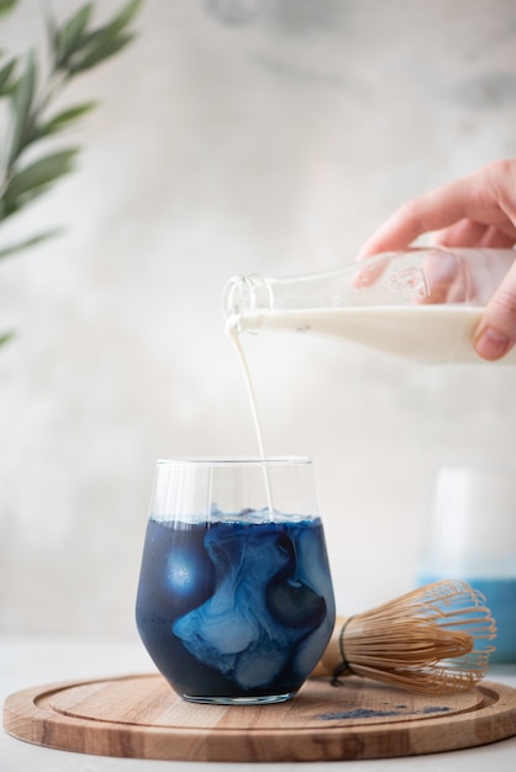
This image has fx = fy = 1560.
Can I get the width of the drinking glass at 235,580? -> It measures about 3.0 in.
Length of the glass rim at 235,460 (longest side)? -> Maybe 2.6 in.
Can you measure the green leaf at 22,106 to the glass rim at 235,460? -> Roughly 13.5 in in a straight line.
